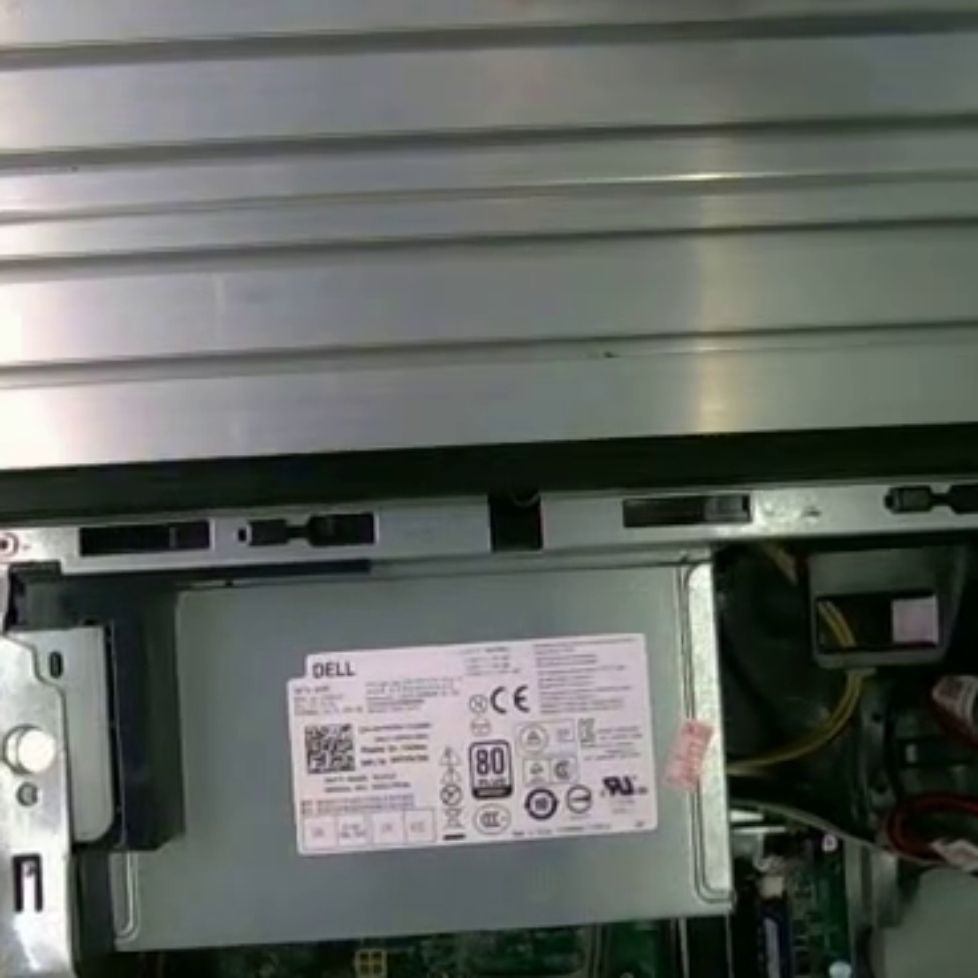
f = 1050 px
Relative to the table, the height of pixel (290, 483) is 16.8cm.
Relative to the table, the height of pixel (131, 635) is 16.5cm.
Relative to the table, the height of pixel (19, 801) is 16.8cm.
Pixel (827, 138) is 0.0cm above the table.
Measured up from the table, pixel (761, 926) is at 2.9cm.
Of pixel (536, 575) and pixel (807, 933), pixel (536, 575) is higher.
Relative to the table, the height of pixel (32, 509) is 16.9cm.
